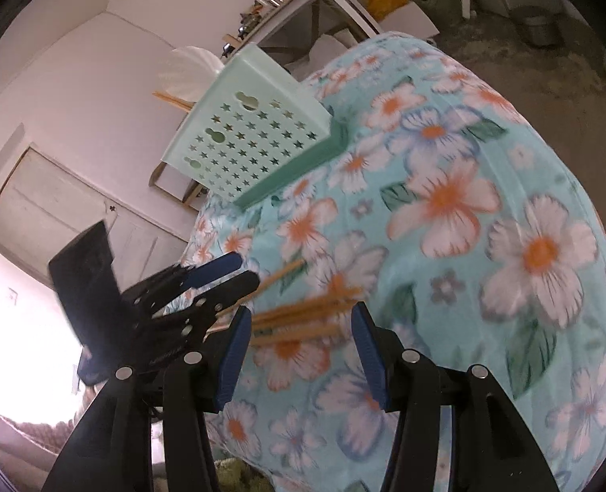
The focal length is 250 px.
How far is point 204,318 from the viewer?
0.515 ft

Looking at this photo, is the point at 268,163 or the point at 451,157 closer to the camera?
the point at 451,157

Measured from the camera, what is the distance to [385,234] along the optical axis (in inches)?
5.77

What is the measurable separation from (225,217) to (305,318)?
226 millimetres

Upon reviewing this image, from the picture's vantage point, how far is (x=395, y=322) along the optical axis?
0.379ft

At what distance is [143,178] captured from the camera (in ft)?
4.976

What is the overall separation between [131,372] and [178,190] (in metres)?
1.890

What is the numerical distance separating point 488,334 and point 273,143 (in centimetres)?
24.5

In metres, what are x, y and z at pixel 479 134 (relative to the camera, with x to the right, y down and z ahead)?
(0.113, -0.072, 0.116)

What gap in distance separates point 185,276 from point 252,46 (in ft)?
0.754

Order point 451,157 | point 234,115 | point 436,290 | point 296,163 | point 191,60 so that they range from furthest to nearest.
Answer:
point 296,163 > point 234,115 > point 191,60 > point 451,157 > point 436,290

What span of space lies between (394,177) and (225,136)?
0.576ft

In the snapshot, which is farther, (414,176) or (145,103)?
(145,103)

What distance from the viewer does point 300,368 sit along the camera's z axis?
0.473 feet

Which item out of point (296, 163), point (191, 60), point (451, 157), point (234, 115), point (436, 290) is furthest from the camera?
point (296, 163)

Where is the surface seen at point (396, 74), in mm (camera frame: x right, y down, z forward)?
(106, -194, 213)

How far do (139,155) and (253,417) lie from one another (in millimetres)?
1999

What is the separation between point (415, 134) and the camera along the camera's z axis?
157mm

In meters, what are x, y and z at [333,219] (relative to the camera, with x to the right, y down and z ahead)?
(0.024, -0.021, 0.188)

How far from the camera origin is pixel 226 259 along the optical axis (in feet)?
0.717

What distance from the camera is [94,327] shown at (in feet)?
0.357

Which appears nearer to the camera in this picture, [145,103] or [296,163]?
[296,163]

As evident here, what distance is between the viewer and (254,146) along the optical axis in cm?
24.6
